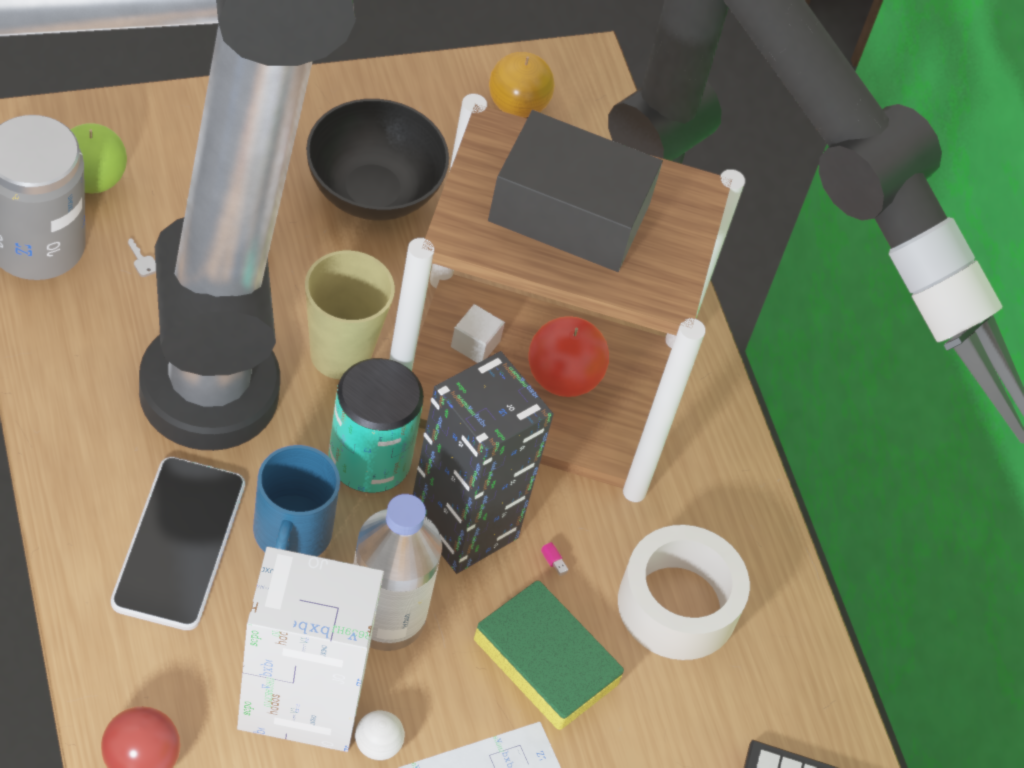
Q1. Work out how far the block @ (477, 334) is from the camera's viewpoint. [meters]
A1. About 2.05 metres from the camera.

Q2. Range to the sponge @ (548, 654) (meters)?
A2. Somewhere near 1.90 metres.

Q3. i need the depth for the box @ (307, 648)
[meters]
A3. Close to 1.72 metres.

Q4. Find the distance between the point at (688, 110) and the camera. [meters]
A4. Maybe 2.05 metres.

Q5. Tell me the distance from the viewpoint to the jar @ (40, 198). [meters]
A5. I'd say 1.97 metres.

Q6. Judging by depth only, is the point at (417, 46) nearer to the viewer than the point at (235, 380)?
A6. Nope

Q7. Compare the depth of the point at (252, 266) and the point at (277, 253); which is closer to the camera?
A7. The nearer one is the point at (252, 266).

